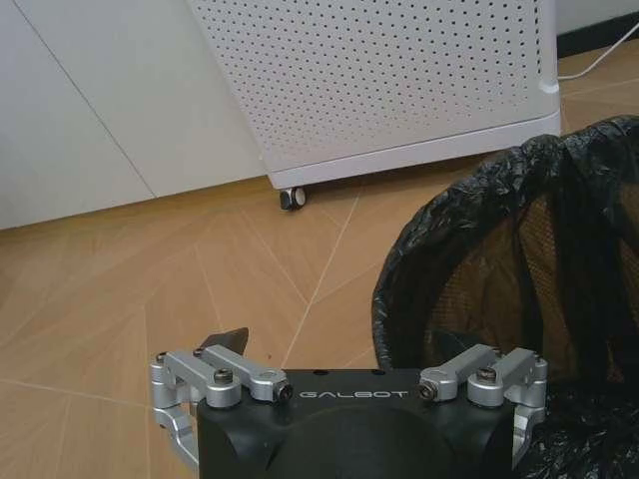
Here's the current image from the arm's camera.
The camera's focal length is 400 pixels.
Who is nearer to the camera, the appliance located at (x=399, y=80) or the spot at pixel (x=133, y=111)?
The appliance located at (x=399, y=80)
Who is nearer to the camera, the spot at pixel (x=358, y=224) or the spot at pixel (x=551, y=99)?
The spot at pixel (x=551, y=99)
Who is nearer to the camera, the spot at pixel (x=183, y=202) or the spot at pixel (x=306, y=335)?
The spot at pixel (x=306, y=335)
